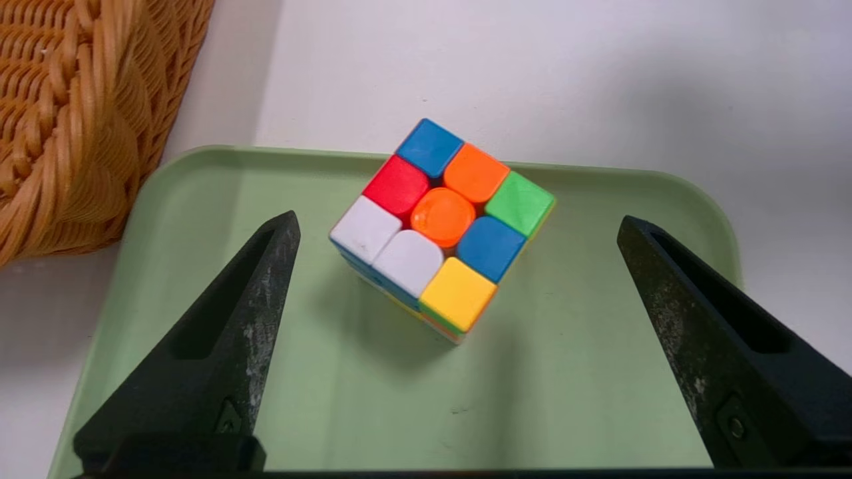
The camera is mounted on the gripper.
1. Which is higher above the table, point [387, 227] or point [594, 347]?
point [387, 227]
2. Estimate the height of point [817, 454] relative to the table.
about 12 centimetres
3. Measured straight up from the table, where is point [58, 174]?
about 9 centimetres
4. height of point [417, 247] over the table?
about 6 centimetres
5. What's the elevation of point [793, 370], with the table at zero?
about 12 centimetres
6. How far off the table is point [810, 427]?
about 12 centimetres
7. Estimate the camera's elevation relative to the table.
about 19 centimetres
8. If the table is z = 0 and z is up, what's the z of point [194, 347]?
about 11 centimetres
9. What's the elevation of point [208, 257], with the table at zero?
about 0 centimetres
